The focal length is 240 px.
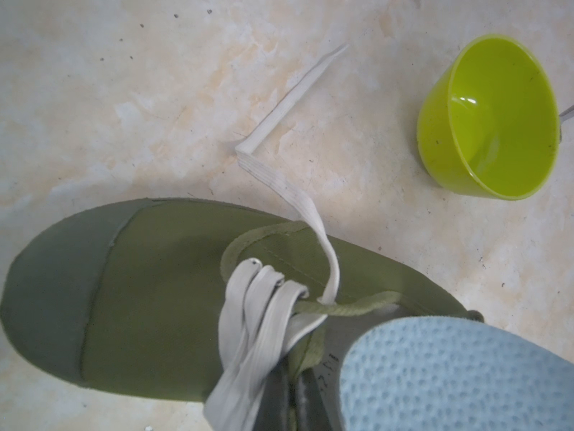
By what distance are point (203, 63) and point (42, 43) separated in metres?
0.090

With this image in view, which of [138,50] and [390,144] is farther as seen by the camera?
[390,144]

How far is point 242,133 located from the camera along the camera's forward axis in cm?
17.2

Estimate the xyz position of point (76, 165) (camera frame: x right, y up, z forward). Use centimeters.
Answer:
(-12.5, 2.8, 14.1)

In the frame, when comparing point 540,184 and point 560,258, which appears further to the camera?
point 560,258

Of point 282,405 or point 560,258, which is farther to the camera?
point 560,258

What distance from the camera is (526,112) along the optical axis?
19.9 cm

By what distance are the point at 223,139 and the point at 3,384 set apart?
17.9 centimetres

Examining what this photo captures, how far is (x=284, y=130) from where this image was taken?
181mm

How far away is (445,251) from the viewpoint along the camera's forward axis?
0.715ft

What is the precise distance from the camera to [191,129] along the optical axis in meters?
0.162

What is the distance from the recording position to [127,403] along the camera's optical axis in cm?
13.9

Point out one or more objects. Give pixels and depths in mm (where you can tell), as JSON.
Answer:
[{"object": "glossy lime bowl", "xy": [490, 123], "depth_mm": 215}, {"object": "shoe", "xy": [155, 299]}, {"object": "laces", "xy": [255, 317]}]

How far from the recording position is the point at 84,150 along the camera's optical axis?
0.468 feet

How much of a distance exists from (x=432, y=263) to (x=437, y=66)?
0.168 m

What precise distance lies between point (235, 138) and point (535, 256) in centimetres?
31.8

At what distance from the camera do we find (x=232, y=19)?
176mm

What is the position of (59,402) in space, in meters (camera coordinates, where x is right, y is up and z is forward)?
(-0.129, -0.099, 0.130)
